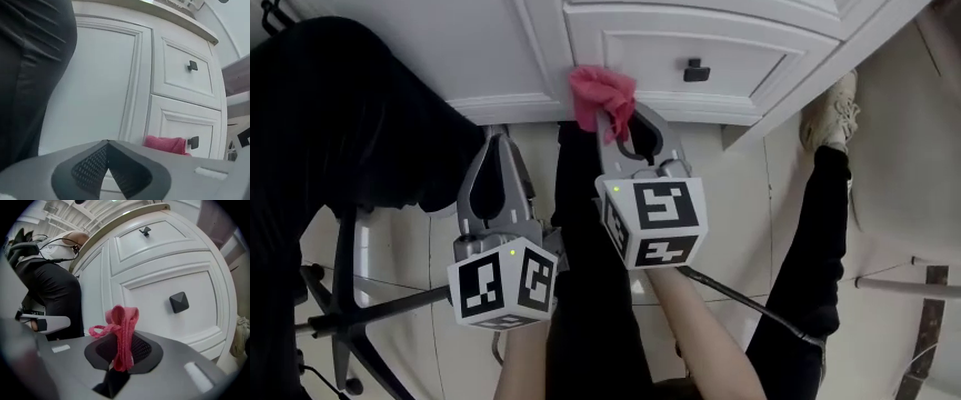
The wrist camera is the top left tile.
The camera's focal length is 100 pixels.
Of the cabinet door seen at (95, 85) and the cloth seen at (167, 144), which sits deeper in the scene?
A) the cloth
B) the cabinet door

B

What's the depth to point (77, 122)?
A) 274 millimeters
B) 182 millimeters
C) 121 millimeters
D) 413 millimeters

B

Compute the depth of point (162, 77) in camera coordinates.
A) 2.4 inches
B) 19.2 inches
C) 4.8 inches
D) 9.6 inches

D

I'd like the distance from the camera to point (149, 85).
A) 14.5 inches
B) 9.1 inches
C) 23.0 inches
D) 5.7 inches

B

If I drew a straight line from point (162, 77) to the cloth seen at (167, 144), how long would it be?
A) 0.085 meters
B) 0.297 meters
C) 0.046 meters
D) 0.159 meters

D

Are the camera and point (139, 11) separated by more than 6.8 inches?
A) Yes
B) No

A

